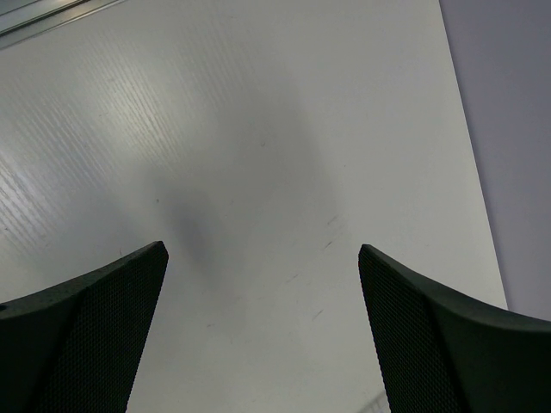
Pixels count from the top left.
is the point at <178, 376> behind the point at <439, 376> depth-wise
True or false?
Answer: true
If I drew a straight line from the point at <439, 376> to the point at <108, 330>, how long would it be?
Answer: 90 millimeters
The point at <219, 25> — depth?
Answer: 297 millimeters
Would you say the point at <502, 101> sits under 700 millimeters away from the camera? True or false?
Answer: true
